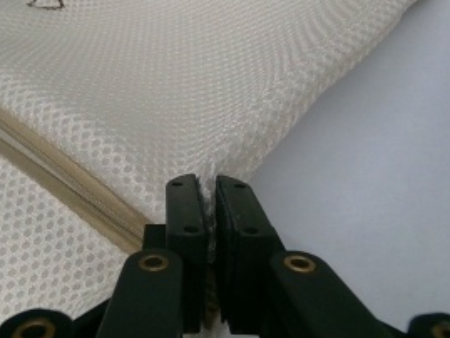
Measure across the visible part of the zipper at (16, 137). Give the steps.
True size ~ 1.3 cm
Edges: (3, 154), (25, 126)
Apparent size = sqrt((25 - 3)**2 + (154 - 126)**2) = 36 px
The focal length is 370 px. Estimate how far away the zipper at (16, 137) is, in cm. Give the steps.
Depth = focal length * true size / apparent size = 370 * 1.3 / 36 = 13.4 cm
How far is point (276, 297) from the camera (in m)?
0.066
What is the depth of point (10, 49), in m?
0.177
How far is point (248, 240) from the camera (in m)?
0.074
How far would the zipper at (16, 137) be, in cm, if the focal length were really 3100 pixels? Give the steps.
Depth = focal length * true size / apparent size = 3100 * 1.3 / 36 = 111.9 cm
